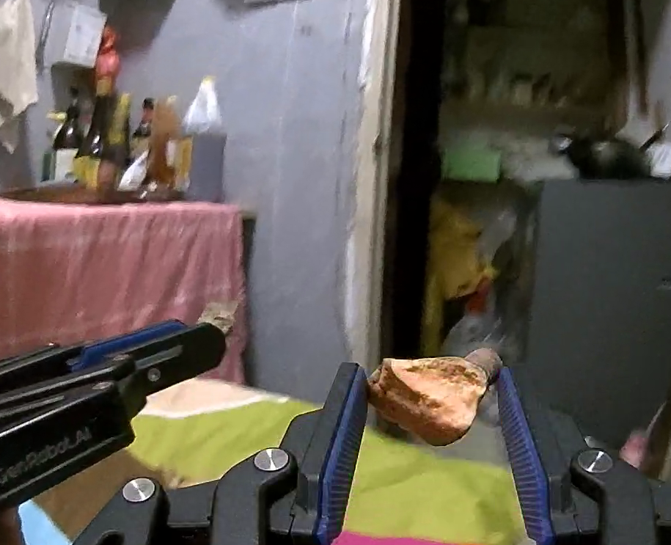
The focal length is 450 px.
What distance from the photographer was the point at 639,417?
1.013 metres

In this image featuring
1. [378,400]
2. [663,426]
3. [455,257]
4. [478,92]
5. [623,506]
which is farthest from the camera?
[478,92]

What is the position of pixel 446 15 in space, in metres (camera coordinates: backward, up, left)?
(-1.893, 1.252, -0.493)

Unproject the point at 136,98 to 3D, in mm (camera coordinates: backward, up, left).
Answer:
(-1009, 424, 523)

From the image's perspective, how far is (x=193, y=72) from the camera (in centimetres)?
94.3

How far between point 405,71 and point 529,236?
585 mm

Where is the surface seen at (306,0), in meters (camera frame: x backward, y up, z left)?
(-0.829, 0.567, 0.087)

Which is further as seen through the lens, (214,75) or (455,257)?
(455,257)

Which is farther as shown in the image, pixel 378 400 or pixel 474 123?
pixel 474 123

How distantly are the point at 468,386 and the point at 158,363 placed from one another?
10.0cm

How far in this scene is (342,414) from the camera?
3.83 inches

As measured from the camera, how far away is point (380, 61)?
0.811 meters

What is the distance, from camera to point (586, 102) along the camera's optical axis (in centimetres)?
172.0

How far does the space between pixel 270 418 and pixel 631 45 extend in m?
2.052

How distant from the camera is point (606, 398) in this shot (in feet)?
3.429

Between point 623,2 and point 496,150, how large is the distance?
995mm

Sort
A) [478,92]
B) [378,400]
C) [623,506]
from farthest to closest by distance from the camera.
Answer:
[478,92] > [378,400] > [623,506]

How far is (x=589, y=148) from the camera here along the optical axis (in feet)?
3.872

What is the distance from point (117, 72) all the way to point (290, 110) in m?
0.529

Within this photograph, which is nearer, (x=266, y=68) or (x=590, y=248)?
(x=266, y=68)

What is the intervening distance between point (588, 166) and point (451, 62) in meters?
1.009

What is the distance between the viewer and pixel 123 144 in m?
0.929

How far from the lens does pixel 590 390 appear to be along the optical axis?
106.0cm
